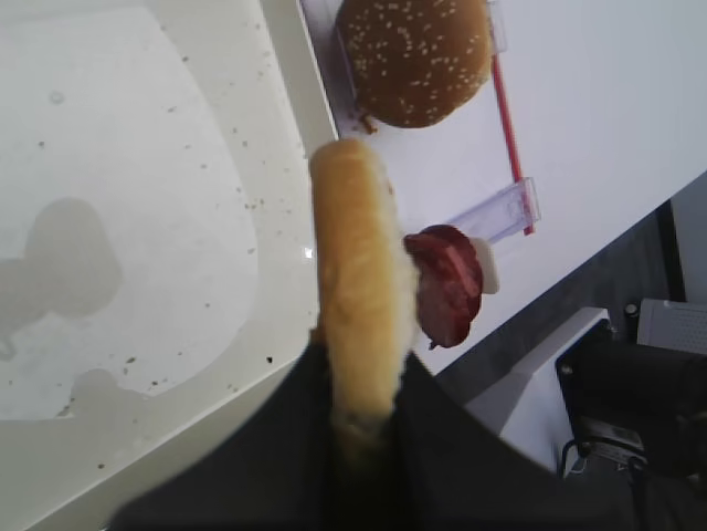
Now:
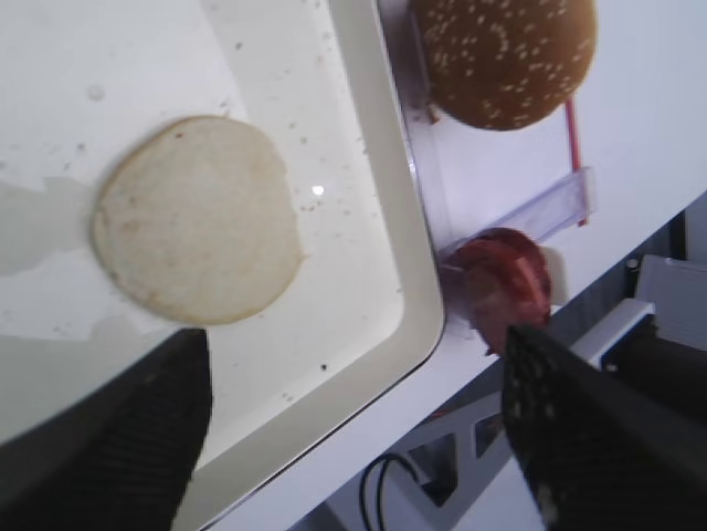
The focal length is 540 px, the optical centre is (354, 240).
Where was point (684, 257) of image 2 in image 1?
[683, 298]
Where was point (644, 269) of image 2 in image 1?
[643, 313]
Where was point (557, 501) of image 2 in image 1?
on the gripper
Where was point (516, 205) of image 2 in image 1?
[459, 211]
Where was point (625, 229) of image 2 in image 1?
[576, 240]
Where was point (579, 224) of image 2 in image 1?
[525, 231]
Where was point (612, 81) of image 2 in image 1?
[546, 102]
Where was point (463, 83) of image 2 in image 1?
[380, 84]
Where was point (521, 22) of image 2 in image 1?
[421, 23]
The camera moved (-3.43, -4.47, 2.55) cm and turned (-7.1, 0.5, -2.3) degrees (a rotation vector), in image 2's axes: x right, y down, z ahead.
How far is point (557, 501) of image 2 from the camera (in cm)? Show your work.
In image 1: it moves with the camera, so can't triangulate
Depth ≈ 9.5 cm
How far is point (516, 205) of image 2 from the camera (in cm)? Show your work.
In image 1: (459, 211)
Lens distortion: small
Corrected for the turn = (459, 211) rotated by (7.1, -0.5, 2.3) degrees = (458, 147)
Disparity in x = 458 - 516 = -58 px
Pixels from centre = 458 - 354 = 104 px
Depth = (focal length · move right - pixels from centre · move ahead) / disparity = (540 · (-3.43) - 104 · 2.55) / (-58) = (-1852.2 - 265.2) / (-58) = -2117.4 / (-58) = 36.5 cm
